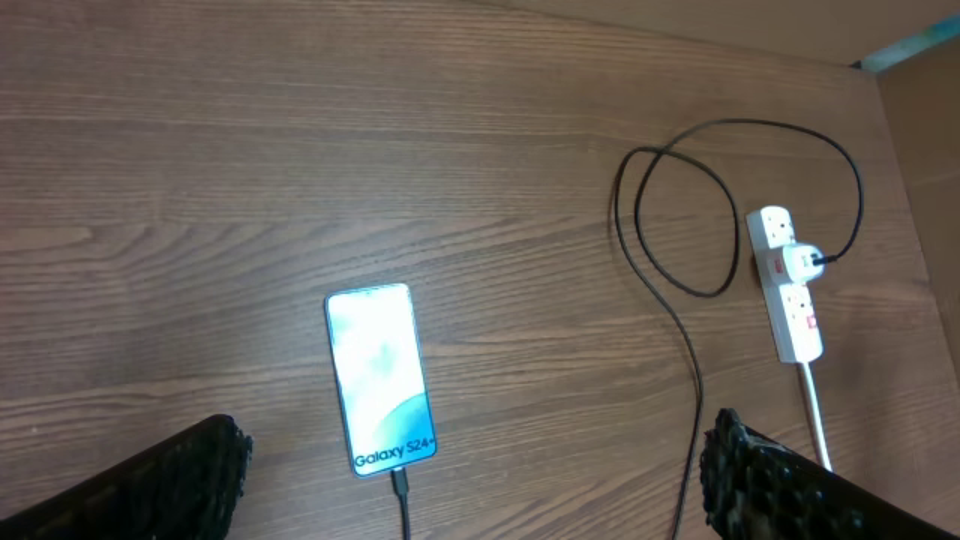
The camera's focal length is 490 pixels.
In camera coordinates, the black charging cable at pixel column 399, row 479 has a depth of 0.42 m.
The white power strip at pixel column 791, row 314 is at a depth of 0.62 m.
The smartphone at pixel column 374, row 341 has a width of 0.07 m.
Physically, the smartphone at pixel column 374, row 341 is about 0.16 m in length.
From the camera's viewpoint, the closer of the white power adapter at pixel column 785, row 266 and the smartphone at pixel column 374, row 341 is the smartphone.
